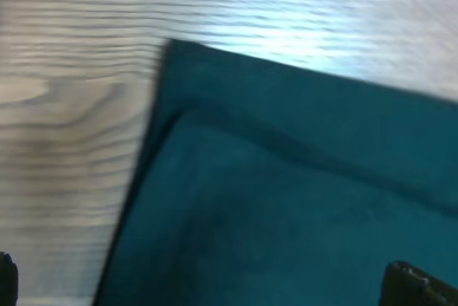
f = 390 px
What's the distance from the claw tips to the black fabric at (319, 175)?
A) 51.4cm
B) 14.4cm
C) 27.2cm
B)

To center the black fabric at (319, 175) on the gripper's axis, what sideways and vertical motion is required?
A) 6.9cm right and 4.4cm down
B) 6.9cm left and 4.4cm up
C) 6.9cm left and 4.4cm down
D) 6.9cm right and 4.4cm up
A)

